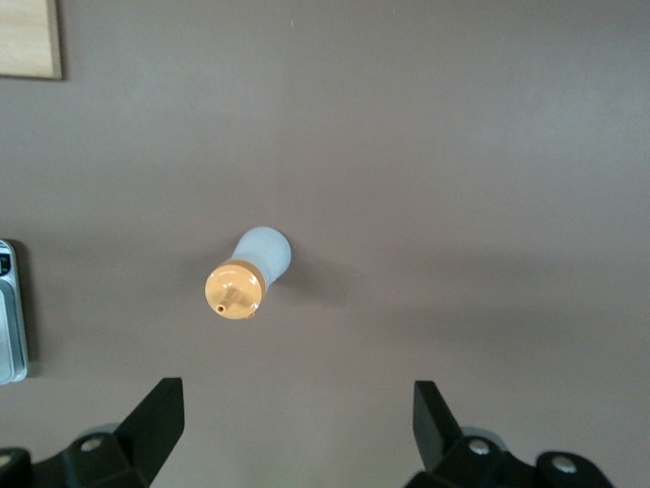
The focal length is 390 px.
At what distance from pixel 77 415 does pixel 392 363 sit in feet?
1.545

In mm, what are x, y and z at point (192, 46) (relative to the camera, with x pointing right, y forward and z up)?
(-161, 463, 237)

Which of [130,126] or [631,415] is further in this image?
[631,415]

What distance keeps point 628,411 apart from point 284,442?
0.492m

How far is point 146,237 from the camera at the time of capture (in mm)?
516

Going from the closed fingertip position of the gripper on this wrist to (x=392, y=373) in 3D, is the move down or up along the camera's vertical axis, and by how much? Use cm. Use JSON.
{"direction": "down", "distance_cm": 11.8}

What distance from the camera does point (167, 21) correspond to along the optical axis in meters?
0.459

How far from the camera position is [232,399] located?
1.851 ft

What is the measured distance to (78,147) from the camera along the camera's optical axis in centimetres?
49.4

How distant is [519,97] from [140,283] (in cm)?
53.7

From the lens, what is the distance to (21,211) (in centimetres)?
51.3

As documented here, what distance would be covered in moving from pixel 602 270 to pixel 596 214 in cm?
7.7

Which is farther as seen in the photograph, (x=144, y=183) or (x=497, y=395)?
(x=497, y=395)

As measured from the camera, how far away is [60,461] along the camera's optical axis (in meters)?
0.102

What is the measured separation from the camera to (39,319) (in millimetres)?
546

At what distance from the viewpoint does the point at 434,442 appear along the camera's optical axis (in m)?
0.120

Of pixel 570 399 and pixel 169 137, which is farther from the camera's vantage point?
pixel 570 399

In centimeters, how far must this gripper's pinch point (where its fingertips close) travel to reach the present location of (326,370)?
40.2

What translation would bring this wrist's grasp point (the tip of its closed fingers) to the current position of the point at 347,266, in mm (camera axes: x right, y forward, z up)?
(37, 352, 32)

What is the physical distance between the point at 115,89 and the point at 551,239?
578 mm

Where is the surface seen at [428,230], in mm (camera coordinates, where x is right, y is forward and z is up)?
(128, 502, 20)

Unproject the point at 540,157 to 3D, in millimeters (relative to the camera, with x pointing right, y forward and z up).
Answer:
(262, 479, 109)

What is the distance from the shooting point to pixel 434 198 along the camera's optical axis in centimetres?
49.4

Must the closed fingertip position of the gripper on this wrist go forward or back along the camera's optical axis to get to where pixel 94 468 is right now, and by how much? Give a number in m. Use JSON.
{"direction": "back", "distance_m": 0.068}

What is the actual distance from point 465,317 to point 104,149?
517mm
